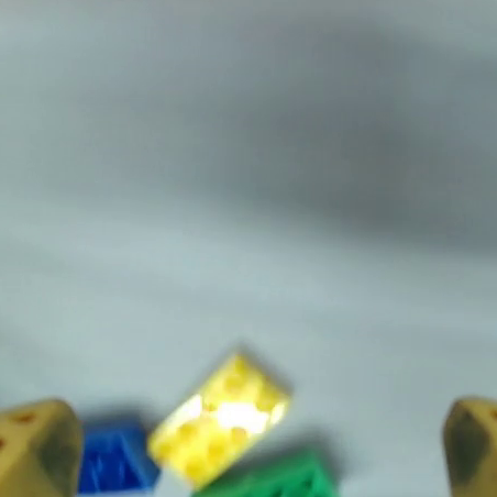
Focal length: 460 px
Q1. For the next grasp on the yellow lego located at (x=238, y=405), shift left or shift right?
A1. left

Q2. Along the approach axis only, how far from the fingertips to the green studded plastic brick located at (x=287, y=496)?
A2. 3.2 centimeters

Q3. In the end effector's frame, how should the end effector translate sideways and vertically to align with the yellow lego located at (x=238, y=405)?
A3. 1.4 centimeters to the left and 7.0 centimeters down

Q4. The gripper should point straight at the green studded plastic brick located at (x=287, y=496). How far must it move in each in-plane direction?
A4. 0.6 centimeters to the right and 10.1 centimeters down

